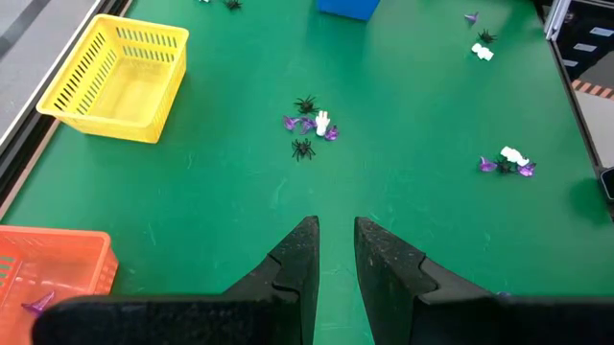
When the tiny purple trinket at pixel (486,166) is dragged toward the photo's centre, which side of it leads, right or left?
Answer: left
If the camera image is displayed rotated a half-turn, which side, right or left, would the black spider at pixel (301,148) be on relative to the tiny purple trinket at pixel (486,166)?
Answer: right
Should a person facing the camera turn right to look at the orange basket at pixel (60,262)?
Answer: yes
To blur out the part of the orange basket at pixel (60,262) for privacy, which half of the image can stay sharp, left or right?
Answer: right
